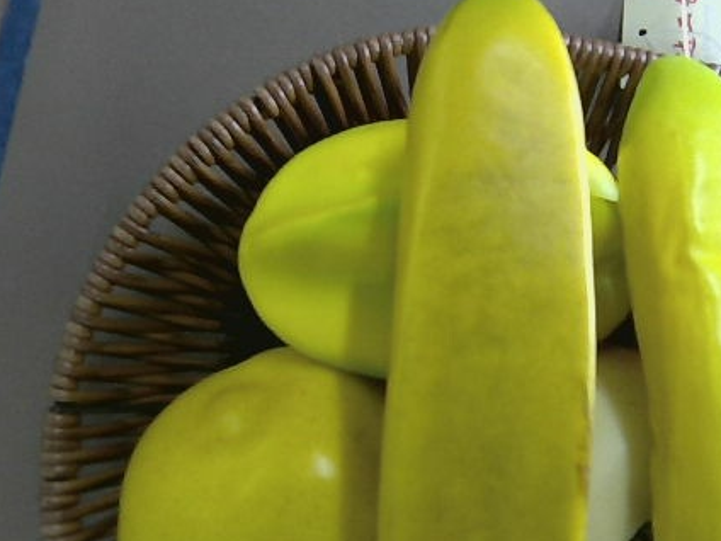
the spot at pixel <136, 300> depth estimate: 8in
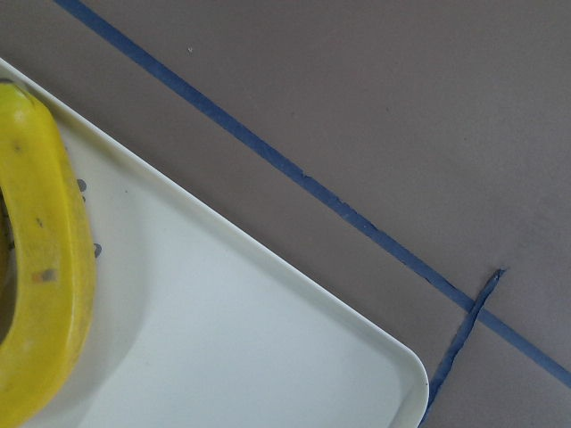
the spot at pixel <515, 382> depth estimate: 12in
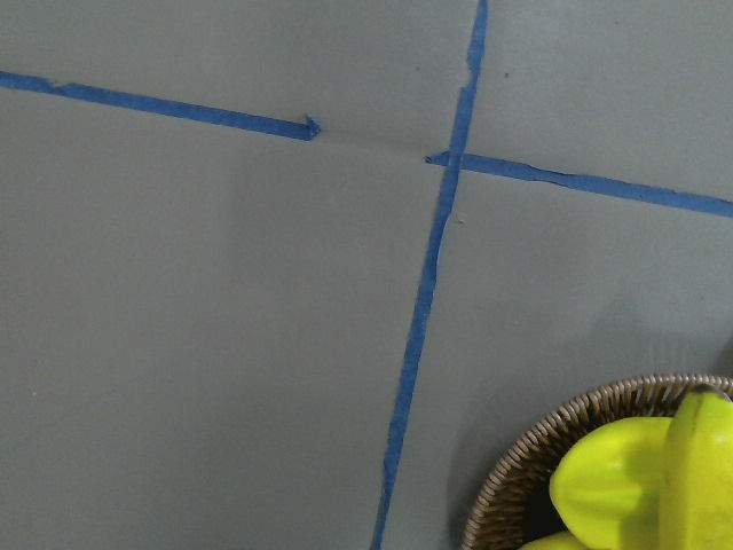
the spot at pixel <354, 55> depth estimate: 13in
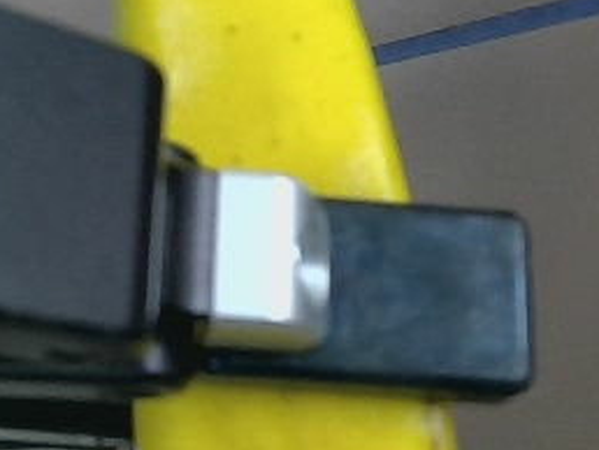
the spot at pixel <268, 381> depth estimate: 4in
